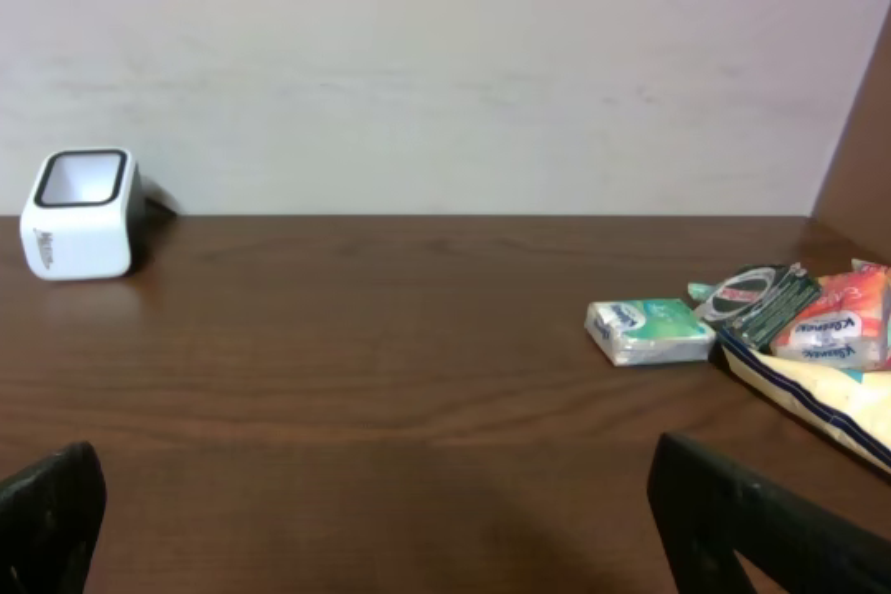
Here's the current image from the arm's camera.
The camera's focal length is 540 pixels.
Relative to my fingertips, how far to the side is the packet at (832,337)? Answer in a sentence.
In the left-right direction, the packet at (832,337) is displaced from the claw by 288 millimeters to the right.
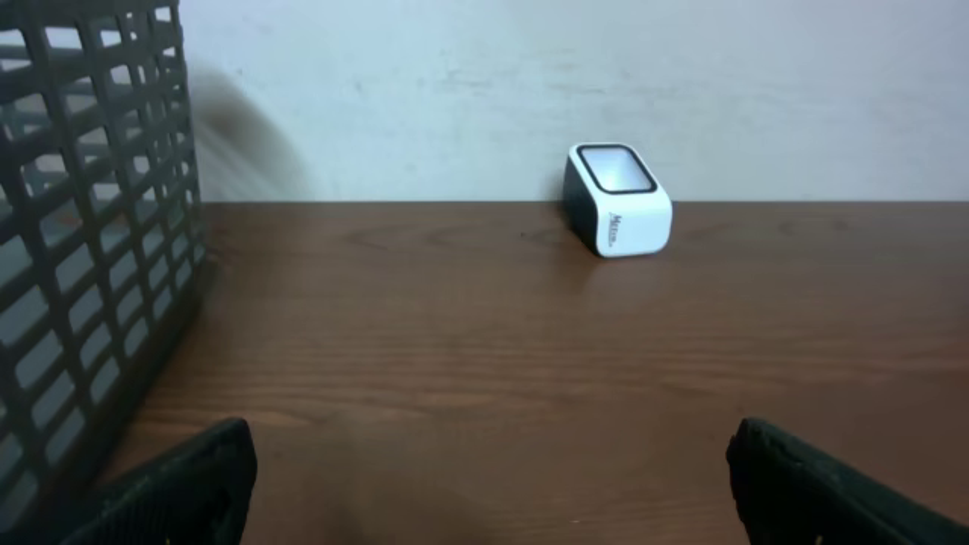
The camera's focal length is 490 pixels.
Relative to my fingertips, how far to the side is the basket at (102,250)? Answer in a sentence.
In the left-right direction, the basket at (102,250) is displaced from the claw by 203 millimeters to the left.
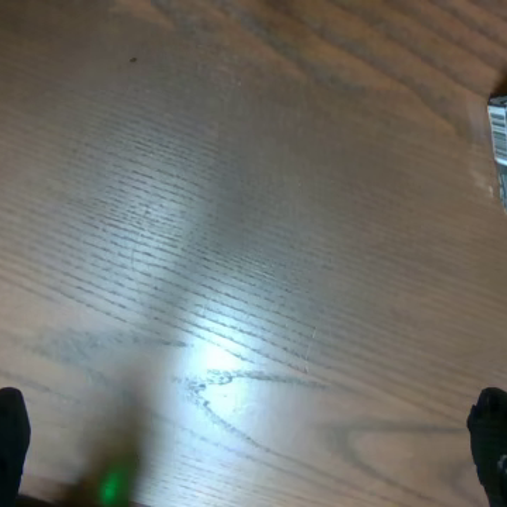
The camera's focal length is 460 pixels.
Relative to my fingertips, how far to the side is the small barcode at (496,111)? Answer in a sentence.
In the left-right direction, the small barcode at (496,111) is displaced from the claw by 131 millimeters to the right.
